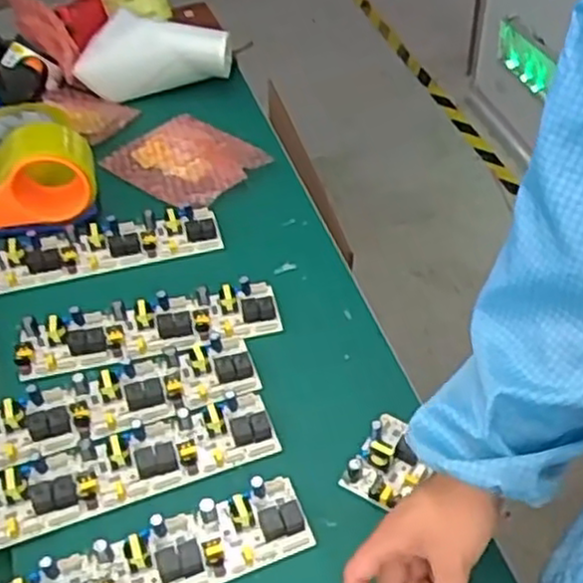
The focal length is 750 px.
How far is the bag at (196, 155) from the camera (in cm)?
89.8
